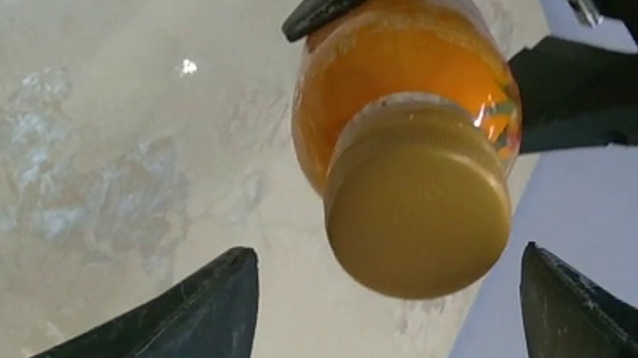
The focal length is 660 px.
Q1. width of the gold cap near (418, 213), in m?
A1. Approximately 0.037 m.

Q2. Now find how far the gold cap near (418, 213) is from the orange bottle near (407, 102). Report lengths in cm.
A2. approx 2.5 cm

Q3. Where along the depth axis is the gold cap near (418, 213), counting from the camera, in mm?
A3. 133 mm.

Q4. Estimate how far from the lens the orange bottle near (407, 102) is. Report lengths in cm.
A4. Close to 14.0 cm.

